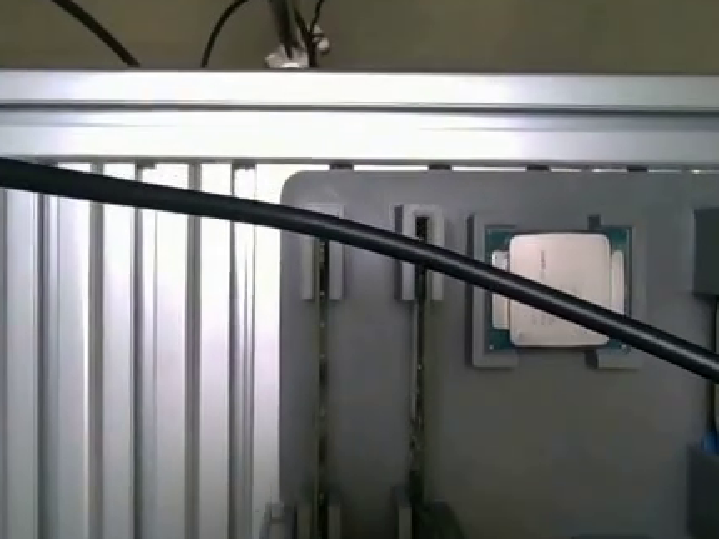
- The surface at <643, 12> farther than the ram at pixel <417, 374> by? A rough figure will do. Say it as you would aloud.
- eighty-seven centimetres
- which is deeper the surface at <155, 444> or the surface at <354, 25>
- the surface at <354, 25>
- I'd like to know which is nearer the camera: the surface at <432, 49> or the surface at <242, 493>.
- the surface at <242, 493>
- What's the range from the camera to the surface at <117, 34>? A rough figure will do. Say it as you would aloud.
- one hundred seven centimetres
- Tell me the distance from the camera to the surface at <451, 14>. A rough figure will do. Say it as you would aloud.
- one hundred eleven centimetres
